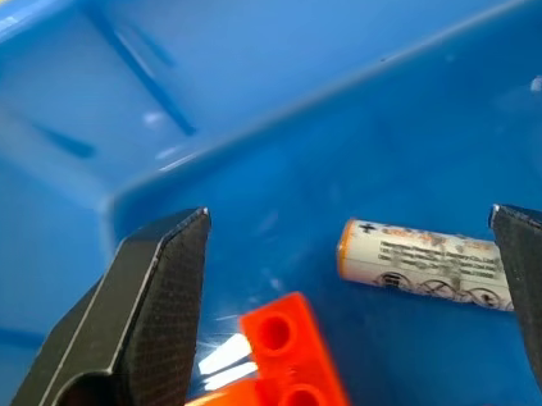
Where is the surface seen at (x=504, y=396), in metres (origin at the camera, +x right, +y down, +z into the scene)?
(0.049, 0.041, 0.106)

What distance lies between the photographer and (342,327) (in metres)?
0.121

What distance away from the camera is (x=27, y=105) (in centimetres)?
11.8

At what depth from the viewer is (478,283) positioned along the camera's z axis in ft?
0.362

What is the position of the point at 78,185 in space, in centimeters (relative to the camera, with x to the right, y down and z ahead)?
(-5.3, -0.5, 14.0)

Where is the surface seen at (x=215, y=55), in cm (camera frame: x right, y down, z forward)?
(-1.4, -3.7, 12.5)

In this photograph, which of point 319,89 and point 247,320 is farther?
point 319,89

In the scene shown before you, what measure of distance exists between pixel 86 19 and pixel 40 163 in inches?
1.62

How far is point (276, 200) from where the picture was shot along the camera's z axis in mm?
139

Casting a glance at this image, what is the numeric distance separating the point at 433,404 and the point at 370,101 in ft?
0.262

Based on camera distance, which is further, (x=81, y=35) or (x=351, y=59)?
(x=351, y=59)

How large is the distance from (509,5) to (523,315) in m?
0.098

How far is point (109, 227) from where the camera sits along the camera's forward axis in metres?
0.147

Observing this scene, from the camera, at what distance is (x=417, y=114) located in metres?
0.138

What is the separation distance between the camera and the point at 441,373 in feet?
0.366

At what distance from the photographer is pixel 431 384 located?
0.364 ft

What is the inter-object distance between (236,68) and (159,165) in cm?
3.8

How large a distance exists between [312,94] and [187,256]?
78 millimetres

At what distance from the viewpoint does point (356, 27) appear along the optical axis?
0.133 metres

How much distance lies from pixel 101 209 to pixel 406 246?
0.087 m
